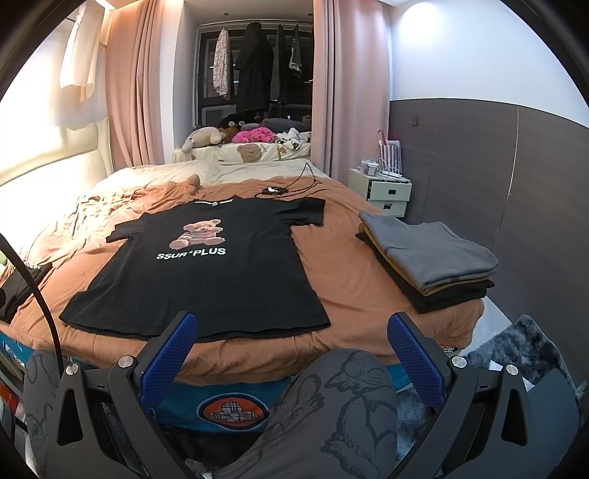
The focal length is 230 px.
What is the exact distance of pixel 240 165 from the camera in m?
1.690

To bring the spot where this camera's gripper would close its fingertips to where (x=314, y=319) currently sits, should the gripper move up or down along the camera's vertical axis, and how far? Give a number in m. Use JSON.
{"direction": "down", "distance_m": 0.080}

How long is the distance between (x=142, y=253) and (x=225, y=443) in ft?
2.068

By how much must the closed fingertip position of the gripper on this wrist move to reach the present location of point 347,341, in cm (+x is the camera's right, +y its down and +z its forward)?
(9.3, 11.6, 24.5)

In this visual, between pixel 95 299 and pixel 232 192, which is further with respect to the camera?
pixel 232 192

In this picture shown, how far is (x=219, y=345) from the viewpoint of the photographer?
34.3 centimetres

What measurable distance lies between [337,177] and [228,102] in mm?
1669

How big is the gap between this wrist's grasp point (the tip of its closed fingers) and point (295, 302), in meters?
0.310

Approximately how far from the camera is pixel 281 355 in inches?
14.06

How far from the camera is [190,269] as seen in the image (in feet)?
1.727

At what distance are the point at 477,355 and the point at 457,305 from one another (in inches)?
27.35

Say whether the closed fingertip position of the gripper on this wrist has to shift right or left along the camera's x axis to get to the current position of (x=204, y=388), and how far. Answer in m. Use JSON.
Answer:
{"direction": "left", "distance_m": 0.176}

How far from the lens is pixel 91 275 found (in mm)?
493

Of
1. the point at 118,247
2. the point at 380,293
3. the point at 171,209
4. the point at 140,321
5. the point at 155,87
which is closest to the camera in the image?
the point at 140,321

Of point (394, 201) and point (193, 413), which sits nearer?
point (193, 413)

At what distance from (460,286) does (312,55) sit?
92.06 inches

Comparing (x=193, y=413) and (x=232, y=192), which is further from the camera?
(x=232, y=192)

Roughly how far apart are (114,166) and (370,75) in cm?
244.9

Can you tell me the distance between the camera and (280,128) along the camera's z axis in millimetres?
1924

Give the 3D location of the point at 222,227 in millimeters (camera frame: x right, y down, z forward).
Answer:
(-233, -81, 764)

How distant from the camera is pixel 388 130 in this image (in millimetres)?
1855

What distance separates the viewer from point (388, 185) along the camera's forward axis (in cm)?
163.1

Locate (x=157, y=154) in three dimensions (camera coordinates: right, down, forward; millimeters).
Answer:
(-1191, -855, 1697)

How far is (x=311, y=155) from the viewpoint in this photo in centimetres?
185.8

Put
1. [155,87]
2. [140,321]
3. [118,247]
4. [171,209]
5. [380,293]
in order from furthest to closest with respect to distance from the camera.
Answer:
1. [155,87]
2. [171,209]
3. [118,247]
4. [380,293]
5. [140,321]

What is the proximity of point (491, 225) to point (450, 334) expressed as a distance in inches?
40.44

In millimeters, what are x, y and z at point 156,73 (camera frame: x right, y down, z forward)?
(-1168, -1529, 1311)
